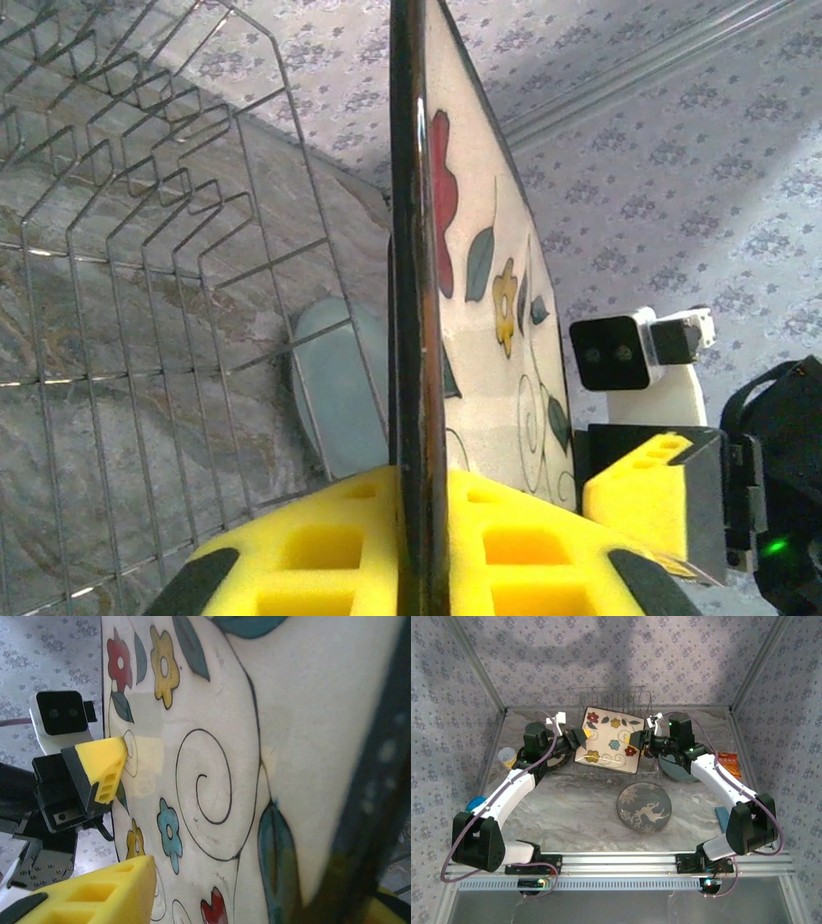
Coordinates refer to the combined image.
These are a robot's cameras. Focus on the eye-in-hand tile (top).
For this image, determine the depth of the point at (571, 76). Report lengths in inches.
about 28.8 inches
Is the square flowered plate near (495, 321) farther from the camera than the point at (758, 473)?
nope
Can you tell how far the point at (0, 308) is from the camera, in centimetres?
about 29.2 centimetres
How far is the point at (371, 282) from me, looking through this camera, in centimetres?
about 70.3 centimetres
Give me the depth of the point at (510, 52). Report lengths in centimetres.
about 63.9 centimetres
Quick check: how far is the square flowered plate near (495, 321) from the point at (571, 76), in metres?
about 0.707 metres
